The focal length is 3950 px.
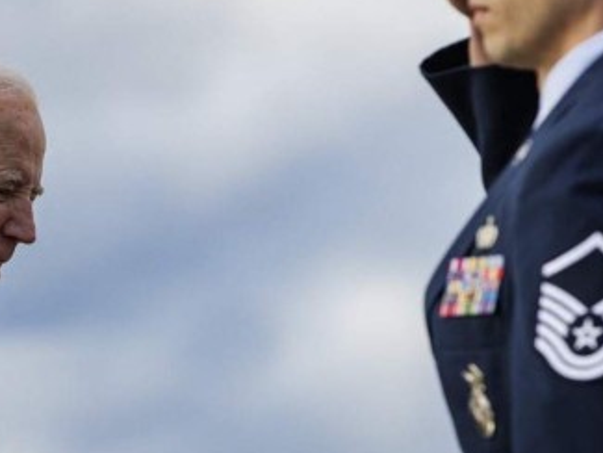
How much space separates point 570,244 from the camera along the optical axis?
693 cm

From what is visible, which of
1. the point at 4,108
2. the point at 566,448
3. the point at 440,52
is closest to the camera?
the point at 566,448

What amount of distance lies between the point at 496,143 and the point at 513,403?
167 centimetres

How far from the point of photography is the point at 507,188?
7.49m

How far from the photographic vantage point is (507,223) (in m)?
7.30

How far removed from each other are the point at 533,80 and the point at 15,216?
3.57 metres

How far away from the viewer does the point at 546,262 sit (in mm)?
6973

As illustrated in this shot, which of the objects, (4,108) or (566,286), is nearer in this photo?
(566,286)

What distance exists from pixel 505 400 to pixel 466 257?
0.42 meters

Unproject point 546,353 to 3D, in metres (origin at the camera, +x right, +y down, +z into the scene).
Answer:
(0.43, 0.22, 6.90)

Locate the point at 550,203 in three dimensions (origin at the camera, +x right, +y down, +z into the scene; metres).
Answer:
(0.44, -0.04, 7.02)

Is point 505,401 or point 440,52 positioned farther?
point 440,52

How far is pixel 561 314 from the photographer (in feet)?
22.7

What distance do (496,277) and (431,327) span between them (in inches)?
16.6

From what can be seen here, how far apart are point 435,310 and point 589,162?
77 centimetres

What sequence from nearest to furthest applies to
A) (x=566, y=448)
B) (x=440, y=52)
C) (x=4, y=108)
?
(x=566, y=448) < (x=440, y=52) < (x=4, y=108)

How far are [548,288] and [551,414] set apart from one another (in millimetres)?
245

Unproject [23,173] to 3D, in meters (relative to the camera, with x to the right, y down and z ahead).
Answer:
(-0.84, -0.16, 11.88)

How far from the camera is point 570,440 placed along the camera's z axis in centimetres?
677

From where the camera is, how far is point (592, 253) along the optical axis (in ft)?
22.5

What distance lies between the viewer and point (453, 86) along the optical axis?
8771mm

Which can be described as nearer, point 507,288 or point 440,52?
point 507,288

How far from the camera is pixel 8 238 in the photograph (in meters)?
11.8
